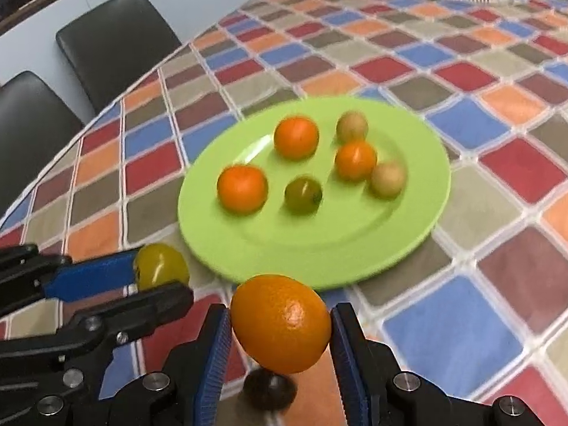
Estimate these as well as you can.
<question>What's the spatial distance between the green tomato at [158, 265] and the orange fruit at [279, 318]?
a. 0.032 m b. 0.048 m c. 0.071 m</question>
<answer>c.</answer>
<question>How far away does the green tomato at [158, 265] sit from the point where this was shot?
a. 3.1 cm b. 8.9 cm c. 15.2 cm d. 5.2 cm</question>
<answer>c.</answer>
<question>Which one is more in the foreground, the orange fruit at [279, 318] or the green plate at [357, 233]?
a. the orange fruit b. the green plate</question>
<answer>a.</answer>
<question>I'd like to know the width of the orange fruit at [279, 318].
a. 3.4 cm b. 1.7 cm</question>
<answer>a.</answer>
